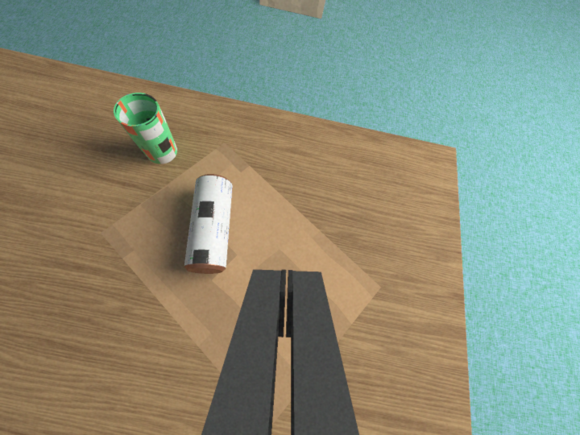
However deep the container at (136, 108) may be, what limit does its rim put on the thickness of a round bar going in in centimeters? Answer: 5.2 cm.
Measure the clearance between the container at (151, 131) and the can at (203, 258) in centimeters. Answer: 7.3 cm.
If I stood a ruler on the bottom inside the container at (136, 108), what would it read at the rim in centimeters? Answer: 8.9 cm.
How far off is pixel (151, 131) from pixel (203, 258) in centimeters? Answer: 18.8 cm.
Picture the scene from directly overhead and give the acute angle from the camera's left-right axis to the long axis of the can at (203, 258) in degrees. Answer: 90°.
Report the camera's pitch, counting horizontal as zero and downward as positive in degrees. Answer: 68°.
